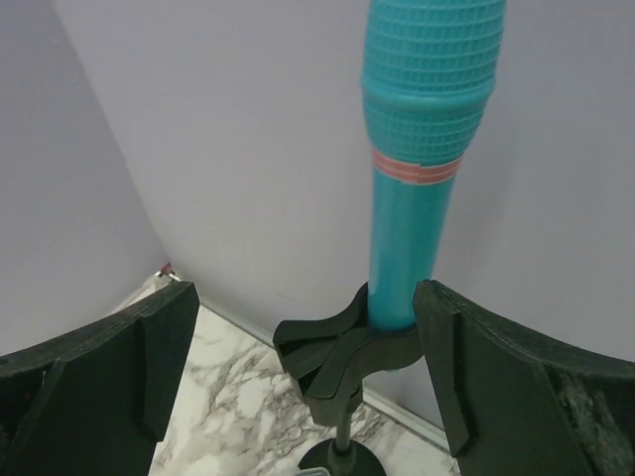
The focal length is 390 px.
[request] Quick one: fingertip distance to the teal microphone seen at column 423, row 150? Round it. Tell me briefly.
[reply] 7 cm, roughly.
